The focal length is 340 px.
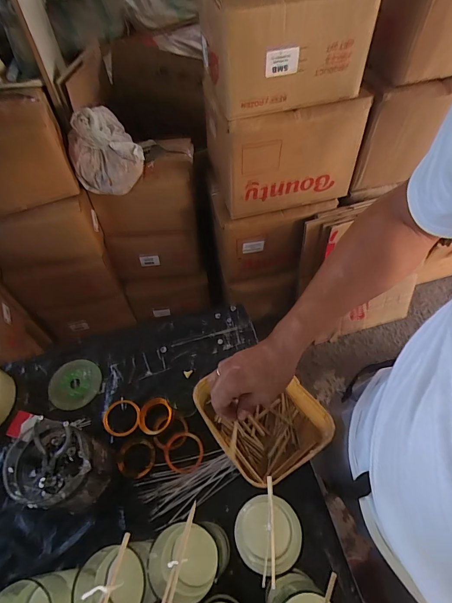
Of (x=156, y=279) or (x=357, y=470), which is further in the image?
(x=156, y=279)

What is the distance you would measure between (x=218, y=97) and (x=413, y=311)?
1330mm

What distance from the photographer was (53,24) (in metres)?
1.659

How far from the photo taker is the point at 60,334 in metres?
1.582

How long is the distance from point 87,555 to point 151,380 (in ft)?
0.906

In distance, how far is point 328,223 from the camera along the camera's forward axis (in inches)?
43.95

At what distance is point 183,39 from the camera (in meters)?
1.563

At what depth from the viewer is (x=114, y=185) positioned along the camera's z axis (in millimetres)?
1146

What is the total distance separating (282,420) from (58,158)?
101.3 cm

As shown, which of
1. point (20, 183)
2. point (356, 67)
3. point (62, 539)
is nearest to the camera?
point (62, 539)

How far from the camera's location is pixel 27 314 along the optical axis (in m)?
1.477

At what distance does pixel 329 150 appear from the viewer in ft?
3.188

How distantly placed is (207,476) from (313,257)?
32.63 inches

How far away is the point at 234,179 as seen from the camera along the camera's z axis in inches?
39.33

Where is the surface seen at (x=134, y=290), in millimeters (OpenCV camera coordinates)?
(-383, -45, 1431)

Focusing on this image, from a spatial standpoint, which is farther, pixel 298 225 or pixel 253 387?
pixel 298 225

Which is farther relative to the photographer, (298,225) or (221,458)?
(298,225)

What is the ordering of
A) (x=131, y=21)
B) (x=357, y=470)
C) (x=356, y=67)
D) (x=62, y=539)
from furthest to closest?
1. (x=131, y=21)
2. (x=356, y=67)
3. (x=62, y=539)
4. (x=357, y=470)

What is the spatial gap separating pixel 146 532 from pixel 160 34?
1877mm

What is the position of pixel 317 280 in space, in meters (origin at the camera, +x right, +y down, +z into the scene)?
(0.123, -0.028, 0.457)

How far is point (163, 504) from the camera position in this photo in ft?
1.746

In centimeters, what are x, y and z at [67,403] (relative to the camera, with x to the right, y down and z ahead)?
(-29.6, 19.1, 63.8)

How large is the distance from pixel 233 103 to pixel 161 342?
59.4cm
